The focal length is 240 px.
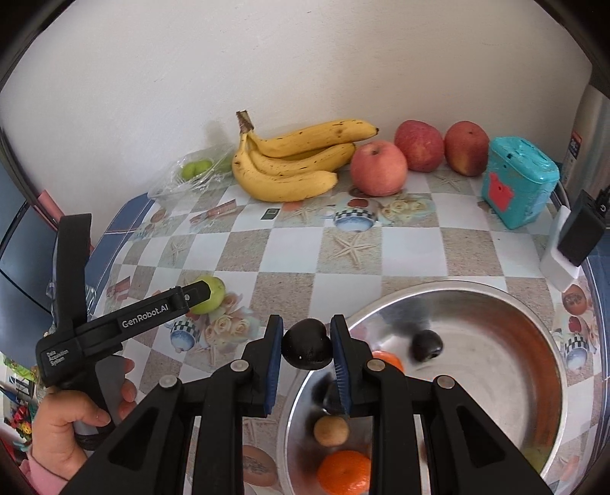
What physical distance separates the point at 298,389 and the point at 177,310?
0.10 m

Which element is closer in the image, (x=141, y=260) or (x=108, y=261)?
(x=141, y=260)

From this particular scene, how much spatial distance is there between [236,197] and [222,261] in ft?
0.45

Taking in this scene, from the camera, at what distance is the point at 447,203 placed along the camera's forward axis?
24.3 cm

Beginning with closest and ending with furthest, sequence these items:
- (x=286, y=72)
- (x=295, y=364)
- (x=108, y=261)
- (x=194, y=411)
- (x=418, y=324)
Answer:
(x=194, y=411)
(x=295, y=364)
(x=418, y=324)
(x=286, y=72)
(x=108, y=261)

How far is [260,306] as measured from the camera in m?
0.24

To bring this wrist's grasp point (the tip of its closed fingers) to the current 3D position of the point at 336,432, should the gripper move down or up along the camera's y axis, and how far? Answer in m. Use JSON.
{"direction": "down", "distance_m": 0.085}

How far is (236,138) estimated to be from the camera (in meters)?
0.41

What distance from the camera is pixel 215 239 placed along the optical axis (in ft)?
1.05

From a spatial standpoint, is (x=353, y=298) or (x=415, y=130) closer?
(x=353, y=298)

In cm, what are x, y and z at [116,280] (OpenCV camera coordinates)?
(-37.8, 3.7, 35.8)

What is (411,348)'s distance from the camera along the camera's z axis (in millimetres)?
165

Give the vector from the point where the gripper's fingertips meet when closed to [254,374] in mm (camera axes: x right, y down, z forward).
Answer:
(-19, 4, -53)

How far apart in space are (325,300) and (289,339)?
0.11 m

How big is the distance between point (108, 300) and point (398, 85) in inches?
25.25

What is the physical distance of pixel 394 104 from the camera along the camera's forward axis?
0.29 m

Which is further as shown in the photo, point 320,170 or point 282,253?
point 320,170

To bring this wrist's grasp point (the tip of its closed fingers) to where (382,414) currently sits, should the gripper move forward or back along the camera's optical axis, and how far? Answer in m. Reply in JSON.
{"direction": "back", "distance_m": 0.075}

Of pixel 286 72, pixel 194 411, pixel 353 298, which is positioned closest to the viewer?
pixel 194 411

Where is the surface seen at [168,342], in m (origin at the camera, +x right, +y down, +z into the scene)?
(-0.169, 0.101, 0.245)

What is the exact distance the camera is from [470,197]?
0.782 ft

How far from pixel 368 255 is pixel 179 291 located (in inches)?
7.04

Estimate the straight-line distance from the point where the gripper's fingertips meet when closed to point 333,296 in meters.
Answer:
0.10

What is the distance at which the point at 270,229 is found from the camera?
29.5cm

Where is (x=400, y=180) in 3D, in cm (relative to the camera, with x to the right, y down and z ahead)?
(11.4, -9.6, 24.7)

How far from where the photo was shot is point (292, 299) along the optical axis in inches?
9.11
